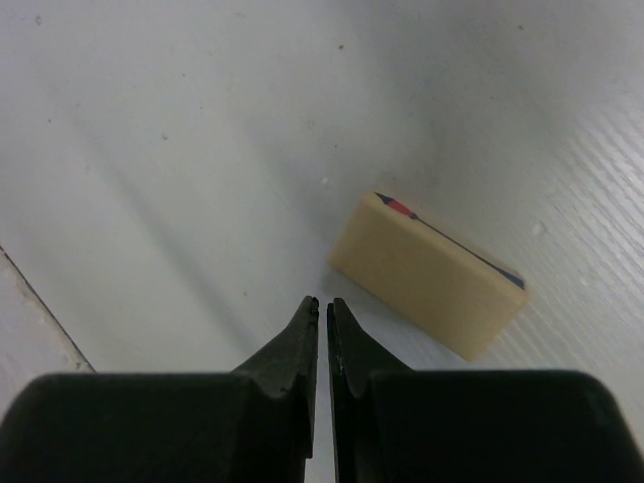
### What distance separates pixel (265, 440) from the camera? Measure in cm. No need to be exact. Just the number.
4

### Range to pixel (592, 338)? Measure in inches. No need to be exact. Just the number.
5

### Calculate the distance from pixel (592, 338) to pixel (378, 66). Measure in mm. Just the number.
108

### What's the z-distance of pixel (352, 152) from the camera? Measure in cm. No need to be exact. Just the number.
14

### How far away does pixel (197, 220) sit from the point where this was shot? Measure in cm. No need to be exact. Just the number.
18

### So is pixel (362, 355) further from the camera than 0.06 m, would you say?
yes

